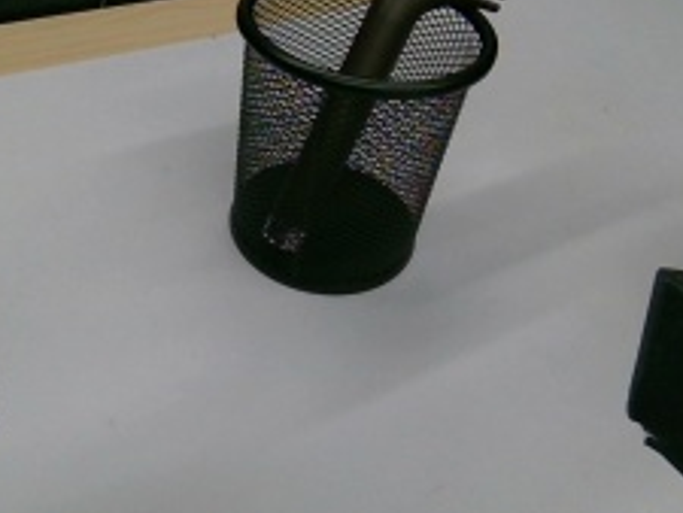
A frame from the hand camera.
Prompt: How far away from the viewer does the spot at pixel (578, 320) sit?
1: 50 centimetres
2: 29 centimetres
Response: 2

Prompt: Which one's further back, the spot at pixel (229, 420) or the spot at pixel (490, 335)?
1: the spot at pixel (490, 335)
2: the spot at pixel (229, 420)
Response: 1

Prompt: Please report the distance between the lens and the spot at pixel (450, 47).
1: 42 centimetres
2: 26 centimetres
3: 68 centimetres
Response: 2

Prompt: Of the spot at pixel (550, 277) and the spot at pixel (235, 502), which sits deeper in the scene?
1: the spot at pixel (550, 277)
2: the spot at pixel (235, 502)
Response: 1

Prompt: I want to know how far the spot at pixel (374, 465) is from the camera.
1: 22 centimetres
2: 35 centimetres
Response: 1

